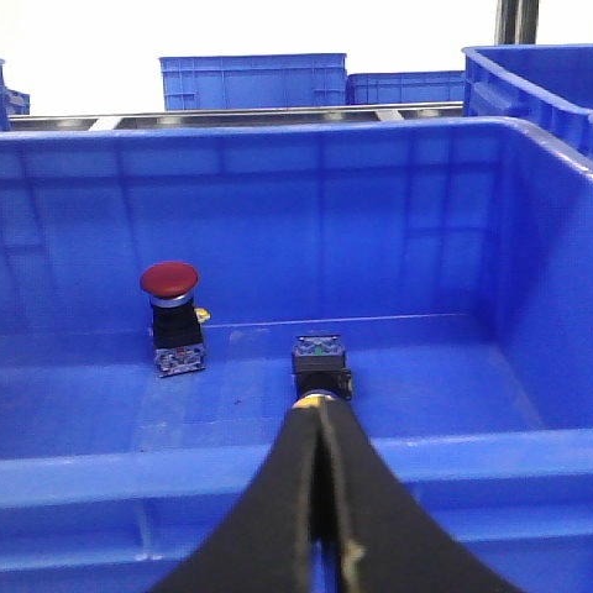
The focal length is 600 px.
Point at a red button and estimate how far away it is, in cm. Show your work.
Position in the image: (169, 278)
Endpoints: (141, 280), (198, 280)
Span in pixels = 198 - 141 = 57 px
Physical span ~ 3.6 cm
Distance = focal length * physical span / span in pixels = 600 * 3.6 / 57 = 37.9 cm
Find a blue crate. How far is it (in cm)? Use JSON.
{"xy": [513, 297], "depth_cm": 41.3}
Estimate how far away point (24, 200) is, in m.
0.414
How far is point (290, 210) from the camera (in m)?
0.427
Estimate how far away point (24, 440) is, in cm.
37.2
